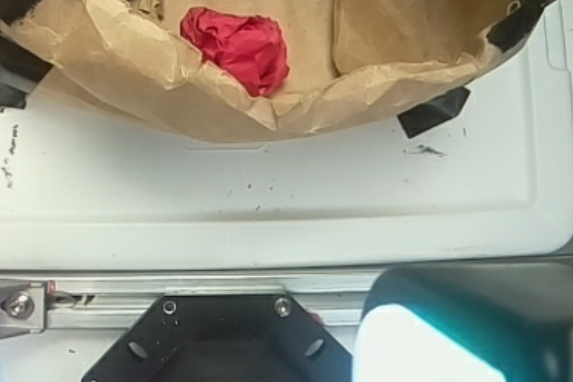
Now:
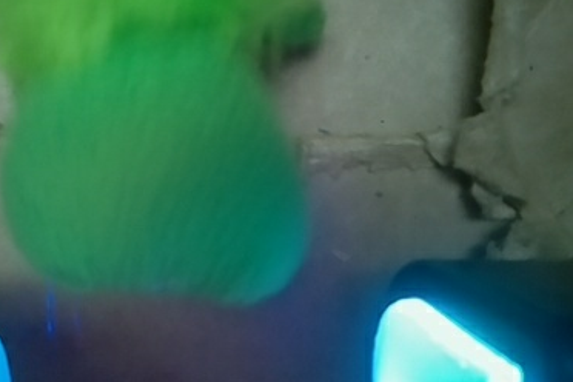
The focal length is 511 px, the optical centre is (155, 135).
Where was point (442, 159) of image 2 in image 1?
out of view
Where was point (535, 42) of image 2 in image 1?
out of view
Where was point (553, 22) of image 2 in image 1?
out of view
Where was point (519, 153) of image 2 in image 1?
out of view
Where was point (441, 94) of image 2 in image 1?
out of view
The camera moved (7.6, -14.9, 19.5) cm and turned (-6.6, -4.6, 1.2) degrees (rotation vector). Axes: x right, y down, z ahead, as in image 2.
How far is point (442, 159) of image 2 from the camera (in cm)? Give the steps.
Same point in image 1: out of view, so can't triangulate
Estimated depth ≈ 7.7 cm
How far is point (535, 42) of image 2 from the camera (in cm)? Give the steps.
Same point in image 1: out of view, so can't triangulate
Estimated depth ≈ 7.2 cm
